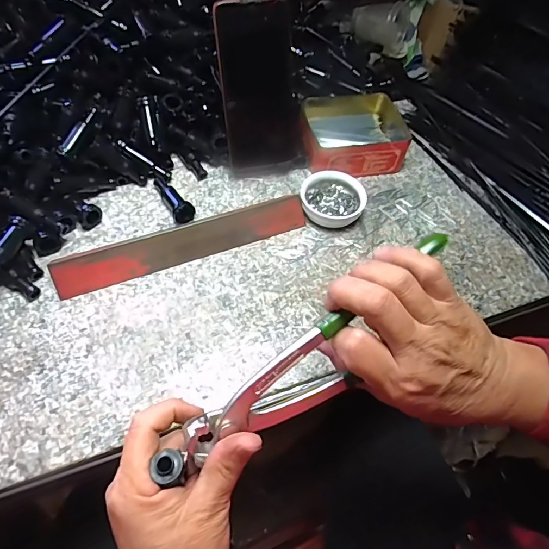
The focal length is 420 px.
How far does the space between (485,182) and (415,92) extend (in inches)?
7.53

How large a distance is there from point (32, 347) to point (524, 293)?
484 mm

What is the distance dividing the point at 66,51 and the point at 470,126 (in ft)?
1.572

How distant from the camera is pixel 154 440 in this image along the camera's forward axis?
0.241m

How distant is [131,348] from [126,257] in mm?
92

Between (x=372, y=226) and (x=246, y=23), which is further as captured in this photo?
(x=372, y=226)

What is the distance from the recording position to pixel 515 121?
1.695 feet

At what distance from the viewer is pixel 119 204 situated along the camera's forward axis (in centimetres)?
47.2

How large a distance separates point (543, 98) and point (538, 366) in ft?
1.360

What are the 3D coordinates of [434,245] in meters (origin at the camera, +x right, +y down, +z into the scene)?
(0.101, -0.018, 0.265)

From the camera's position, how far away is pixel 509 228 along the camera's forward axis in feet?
1.604

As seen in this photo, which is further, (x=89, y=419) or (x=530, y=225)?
(x=530, y=225)

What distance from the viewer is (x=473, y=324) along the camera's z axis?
9.97 inches

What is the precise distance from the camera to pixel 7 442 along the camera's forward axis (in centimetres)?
32.4

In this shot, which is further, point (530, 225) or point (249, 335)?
point (530, 225)

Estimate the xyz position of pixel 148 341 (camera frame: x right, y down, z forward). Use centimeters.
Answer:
(-11.4, 6.0, 37.9)

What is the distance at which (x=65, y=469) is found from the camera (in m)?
0.318

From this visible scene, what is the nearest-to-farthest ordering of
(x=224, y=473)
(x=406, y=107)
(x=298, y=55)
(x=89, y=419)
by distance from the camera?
(x=224, y=473) → (x=89, y=419) → (x=298, y=55) → (x=406, y=107)

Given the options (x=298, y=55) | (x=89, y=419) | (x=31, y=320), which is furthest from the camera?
(x=298, y=55)

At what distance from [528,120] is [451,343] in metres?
0.415

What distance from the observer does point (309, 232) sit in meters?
0.466

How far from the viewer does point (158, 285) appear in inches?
16.30

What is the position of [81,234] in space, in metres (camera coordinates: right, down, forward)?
(-0.204, -0.042, 0.442)
